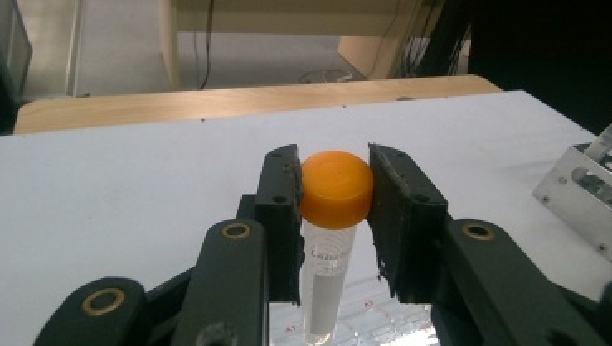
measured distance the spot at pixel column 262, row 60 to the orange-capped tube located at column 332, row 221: 2.24 m
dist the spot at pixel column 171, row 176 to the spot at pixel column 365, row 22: 1.63 m
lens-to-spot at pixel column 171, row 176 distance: 0.35 m
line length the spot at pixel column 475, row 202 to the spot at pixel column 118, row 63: 1.96 m
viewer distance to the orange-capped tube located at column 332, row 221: 0.10 m
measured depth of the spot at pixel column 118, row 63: 1.86 m
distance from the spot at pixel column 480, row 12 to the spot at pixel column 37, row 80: 1.96 m
